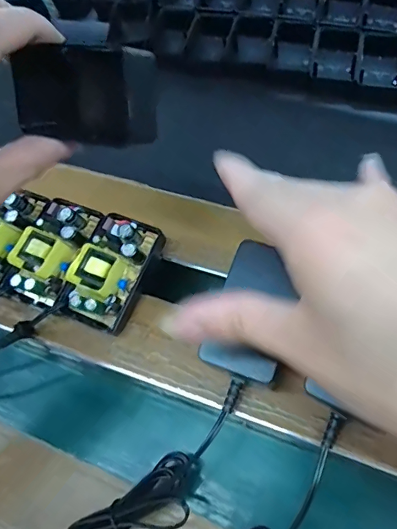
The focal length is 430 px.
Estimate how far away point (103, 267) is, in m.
0.255
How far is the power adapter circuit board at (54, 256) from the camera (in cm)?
27.6
